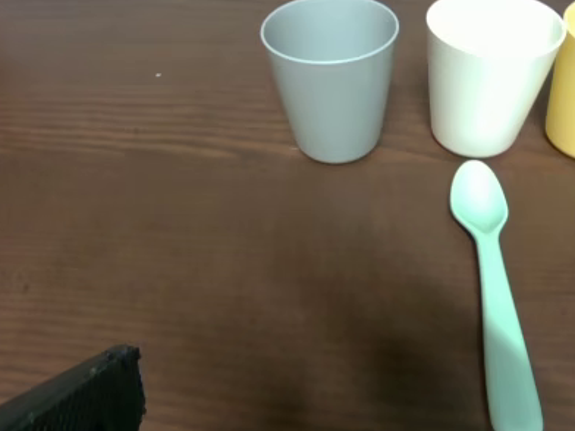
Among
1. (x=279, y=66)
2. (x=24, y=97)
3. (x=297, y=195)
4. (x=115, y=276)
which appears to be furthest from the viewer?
(x=24, y=97)

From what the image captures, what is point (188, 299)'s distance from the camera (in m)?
0.260

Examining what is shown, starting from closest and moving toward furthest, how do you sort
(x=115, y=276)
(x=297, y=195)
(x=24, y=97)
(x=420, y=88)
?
(x=115, y=276) → (x=297, y=195) → (x=420, y=88) → (x=24, y=97)

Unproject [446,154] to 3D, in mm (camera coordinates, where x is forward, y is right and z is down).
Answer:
(305, 106, -41)

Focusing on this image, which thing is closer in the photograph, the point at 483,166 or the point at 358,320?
the point at 358,320

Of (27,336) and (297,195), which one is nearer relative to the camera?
(27,336)

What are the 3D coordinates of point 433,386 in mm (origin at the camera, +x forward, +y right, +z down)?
(211, 66, 78)

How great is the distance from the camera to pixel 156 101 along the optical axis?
0.380 m

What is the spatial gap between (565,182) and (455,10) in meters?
0.128

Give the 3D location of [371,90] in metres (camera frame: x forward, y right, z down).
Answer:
(0.262, 0.048, -0.070)

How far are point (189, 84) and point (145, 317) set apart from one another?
20.6cm

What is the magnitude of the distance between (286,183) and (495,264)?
5.37 inches

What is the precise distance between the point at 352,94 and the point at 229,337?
0.143 metres

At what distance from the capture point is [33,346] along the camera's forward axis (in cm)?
25.6

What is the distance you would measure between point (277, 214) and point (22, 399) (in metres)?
0.218

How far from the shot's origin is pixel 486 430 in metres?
0.195

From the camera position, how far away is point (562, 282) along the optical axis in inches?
9.19

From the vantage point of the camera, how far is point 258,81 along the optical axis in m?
0.383

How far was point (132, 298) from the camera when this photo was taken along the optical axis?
266mm

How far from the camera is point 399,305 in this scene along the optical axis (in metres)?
0.239

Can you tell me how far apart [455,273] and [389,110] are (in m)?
0.145

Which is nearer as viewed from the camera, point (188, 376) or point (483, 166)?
point (188, 376)

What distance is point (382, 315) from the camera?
0.779 feet
